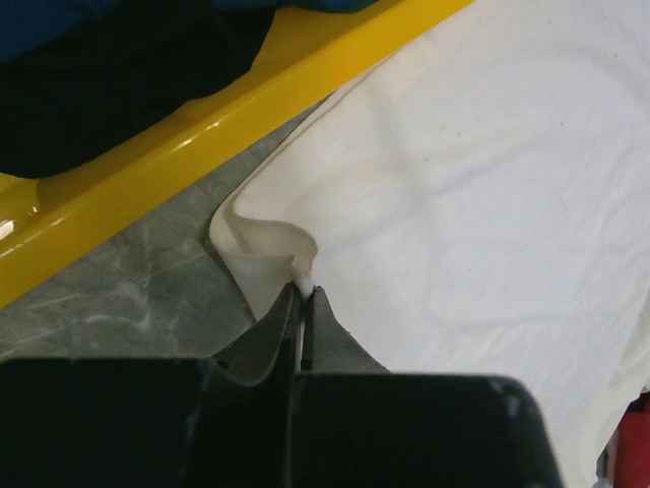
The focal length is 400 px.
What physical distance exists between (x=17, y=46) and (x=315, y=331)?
9.4 cm

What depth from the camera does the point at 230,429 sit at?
0.05 m

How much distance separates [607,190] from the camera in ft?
1.18

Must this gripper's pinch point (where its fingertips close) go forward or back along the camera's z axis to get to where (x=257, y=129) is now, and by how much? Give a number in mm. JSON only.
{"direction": "back", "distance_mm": 43}

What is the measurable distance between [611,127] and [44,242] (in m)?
0.40

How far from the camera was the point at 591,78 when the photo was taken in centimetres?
29.1

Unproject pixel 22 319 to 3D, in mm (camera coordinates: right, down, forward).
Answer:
(-110, 27, 144)

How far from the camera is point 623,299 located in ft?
1.52

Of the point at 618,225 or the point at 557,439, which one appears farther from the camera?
the point at 557,439

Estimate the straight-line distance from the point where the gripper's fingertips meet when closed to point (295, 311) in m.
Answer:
0.03

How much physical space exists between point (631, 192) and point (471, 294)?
0.23m

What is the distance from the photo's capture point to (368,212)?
0.21 meters

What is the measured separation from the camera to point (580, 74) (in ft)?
0.92

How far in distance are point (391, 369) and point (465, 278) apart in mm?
83

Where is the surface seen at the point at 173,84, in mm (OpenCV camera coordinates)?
(-42, -45, 110)

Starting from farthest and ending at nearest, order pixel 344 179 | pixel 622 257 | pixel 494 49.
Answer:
pixel 622 257 → pixel 494 49 → pixel 344 179

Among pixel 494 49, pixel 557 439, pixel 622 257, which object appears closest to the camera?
pixel 494 49

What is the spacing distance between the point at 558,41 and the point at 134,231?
0.920ft

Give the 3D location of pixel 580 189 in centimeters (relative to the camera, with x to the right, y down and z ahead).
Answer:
(21.6, -4.8, 33.2)

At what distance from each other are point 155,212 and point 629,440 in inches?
27.75

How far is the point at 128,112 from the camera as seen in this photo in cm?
10.7

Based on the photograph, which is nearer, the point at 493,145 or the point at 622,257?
the point at 493,145

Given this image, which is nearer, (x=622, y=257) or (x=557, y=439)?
(x=622, y=257)

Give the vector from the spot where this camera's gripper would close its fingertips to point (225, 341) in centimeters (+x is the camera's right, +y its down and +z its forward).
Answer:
(-4.1, 2.8, 4.3)

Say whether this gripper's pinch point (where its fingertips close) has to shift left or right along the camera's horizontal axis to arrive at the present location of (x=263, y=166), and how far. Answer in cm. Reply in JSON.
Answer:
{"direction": "left", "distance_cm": 2.1}

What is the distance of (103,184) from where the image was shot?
0.299ft

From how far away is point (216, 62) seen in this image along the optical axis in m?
0.11
